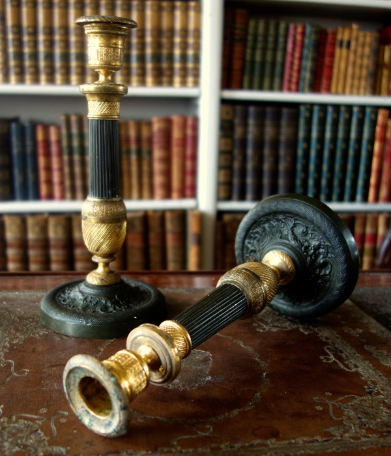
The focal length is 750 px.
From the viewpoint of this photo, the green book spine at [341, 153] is 1.76 m away.
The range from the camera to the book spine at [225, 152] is 1.72 m.
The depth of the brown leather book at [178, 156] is 1.73 m.
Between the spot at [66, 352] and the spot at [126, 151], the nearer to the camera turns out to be the spot at [66, 352].
